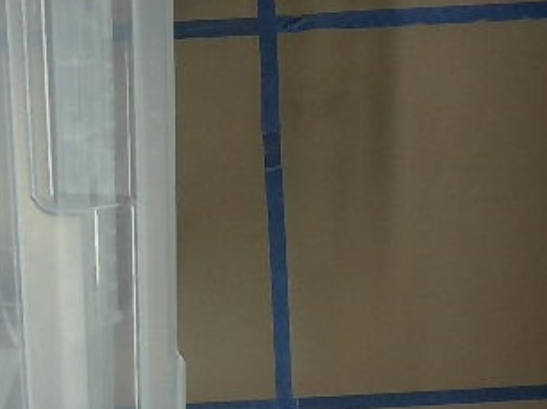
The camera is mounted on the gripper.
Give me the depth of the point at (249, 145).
Approximately 48.6 centimeters.
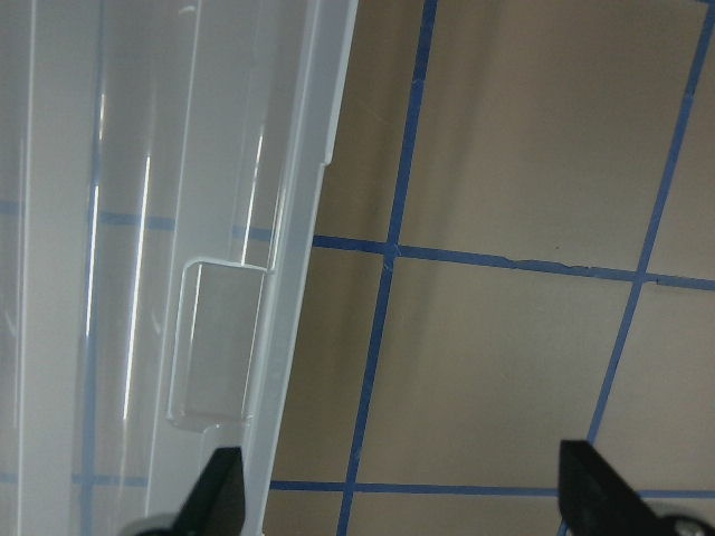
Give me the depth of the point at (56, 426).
Approximately 44.3 centimeters.
